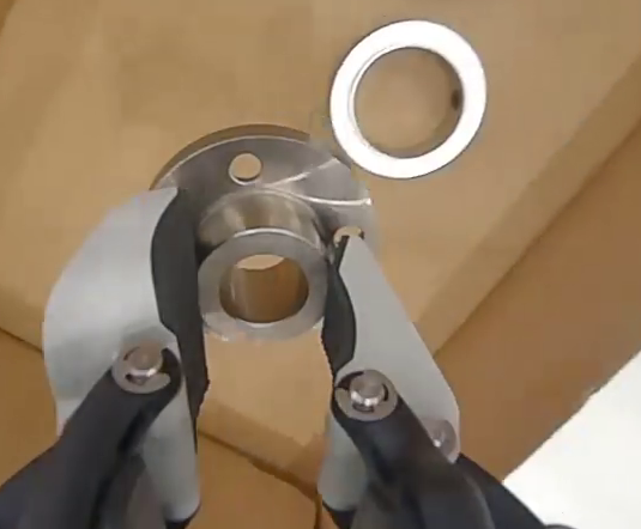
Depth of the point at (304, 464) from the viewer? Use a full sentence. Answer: In camera coordinates, the point at (304, 464) has a depth of 25.3 centimeters.
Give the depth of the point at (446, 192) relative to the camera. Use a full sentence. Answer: Measured from the camera, the point at (446, 192) is 21.1 centimeters away.
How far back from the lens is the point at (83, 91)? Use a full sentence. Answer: The camera's distance to the point at (83, 91) comes out to 18.9 centimeters.
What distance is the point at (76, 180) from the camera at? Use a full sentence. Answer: Along the camera's viewing axis, the point at (76, 180) is 20.1 centimeters out.
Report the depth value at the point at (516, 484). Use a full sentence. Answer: From the lens, the point at (516, 484) is about 27.0 centimeters away.
